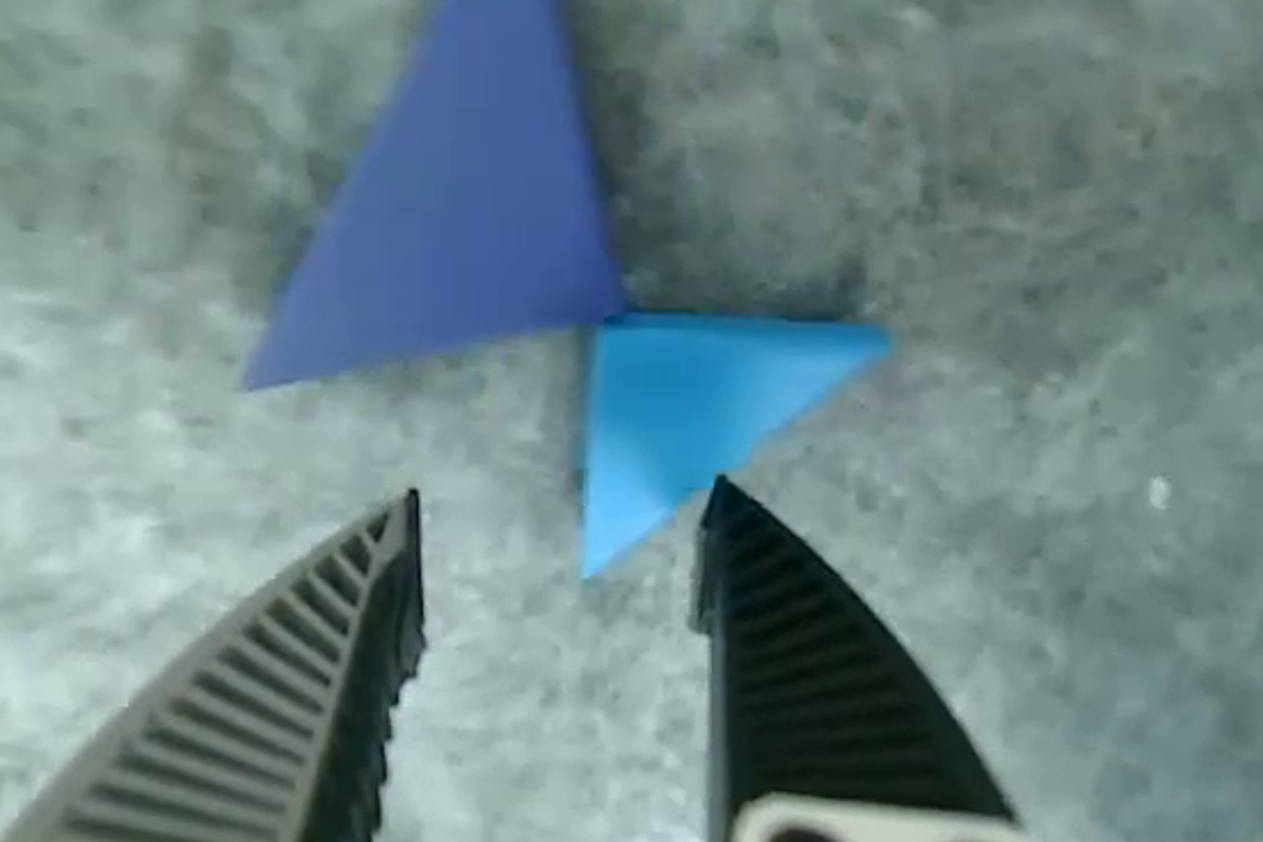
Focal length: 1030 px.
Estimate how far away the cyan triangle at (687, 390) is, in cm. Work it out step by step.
Real size ~ 2.4 cm
Endpoints: (629, 314), (742, 463)
Size in the image = sqrt((742 - 629)**2 + (463 - 314)**2) = 187 px
Distance from the camera = focal length * real size / size in the image = 1030 * 2.4 / 187 = 13.2 cm
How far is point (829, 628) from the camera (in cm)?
10.1
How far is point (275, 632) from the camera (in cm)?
10.0
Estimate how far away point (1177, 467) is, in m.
0.14
